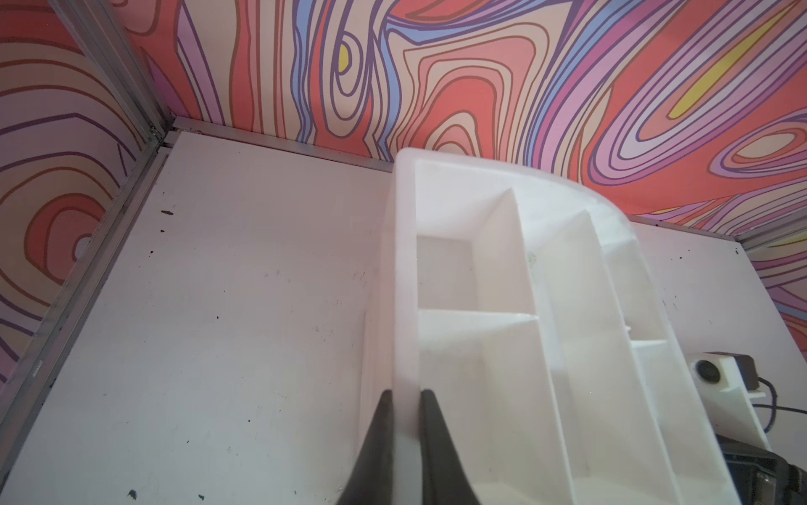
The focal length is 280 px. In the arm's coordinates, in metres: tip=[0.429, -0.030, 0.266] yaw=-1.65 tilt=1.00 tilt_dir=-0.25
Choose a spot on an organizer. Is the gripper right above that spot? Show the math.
Organizer: pixel (517, 318)
Spot straight below the gripper: (405, 407)
Offset right in the picture ~ 0.052 m
Offset up in the picture ~ 0.032 m
Picture right, in the arm's axes = (cos(yaw), sin(yaw)) = (cos(-1.65), sin(-1.65)) = (-0.079, -0.997)
Picture up, in the arm's axes = (-sin(yaw), cos(yaw)) = (0.997, -0.079)
Move = offset right * picture right + offset up * picture up = 0.052 * (-0.079, -0.997) + 0.032 * (0.997, -0.079) = (0.028, -0.054) m
New position = tip + move = (0.429, -0.030) + (0.028, -0.054) = (0.457, -0.084) m
Distance to move = sqrt(0.028**2 + (-0.054)**2) = 0.061 m
Lined up (within 0.02 m)? 0.061 >= 0.02, so no
